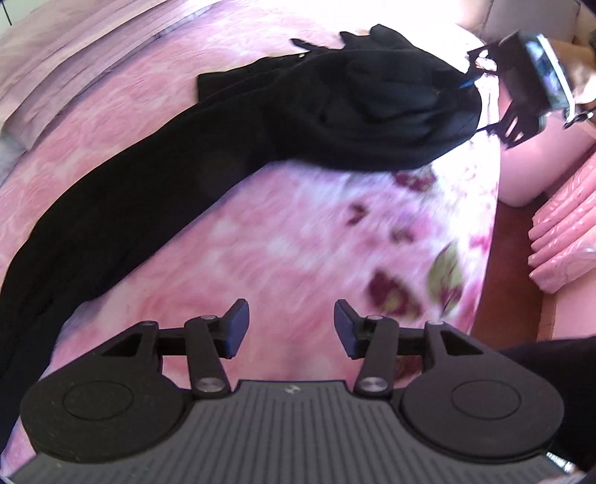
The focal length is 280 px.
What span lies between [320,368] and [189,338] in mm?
156

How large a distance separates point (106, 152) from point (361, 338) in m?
0.449

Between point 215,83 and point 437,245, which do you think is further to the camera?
point 215,83

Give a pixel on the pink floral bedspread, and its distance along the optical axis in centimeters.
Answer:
[298,242], 26.6 centimeters

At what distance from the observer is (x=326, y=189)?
28.9 cm

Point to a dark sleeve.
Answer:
(559, 372)

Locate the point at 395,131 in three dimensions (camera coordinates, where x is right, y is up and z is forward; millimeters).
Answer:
(115, 132, 283)

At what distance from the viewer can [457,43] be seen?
44.4 centimetres

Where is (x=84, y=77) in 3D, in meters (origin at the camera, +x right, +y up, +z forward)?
(-0.479, 0.388, 0.409)

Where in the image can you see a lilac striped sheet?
[75, 56]

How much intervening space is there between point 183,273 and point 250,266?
6.9 cm

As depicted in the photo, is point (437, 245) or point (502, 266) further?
point (502, 266)

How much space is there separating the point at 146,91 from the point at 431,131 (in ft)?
1.612

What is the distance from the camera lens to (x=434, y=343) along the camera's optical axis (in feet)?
0.261

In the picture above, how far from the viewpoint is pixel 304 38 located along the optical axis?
1.486 ft

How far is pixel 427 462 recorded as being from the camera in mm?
36

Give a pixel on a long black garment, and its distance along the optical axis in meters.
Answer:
(224, 149), 0.293 meters

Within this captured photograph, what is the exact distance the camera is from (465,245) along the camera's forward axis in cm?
25.9

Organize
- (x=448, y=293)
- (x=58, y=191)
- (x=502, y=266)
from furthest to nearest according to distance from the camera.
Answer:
(x=502, y=266) > (x=58, y=191) > (x=448, y=293)

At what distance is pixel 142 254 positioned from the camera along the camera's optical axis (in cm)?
26.7

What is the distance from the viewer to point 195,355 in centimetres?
7.6
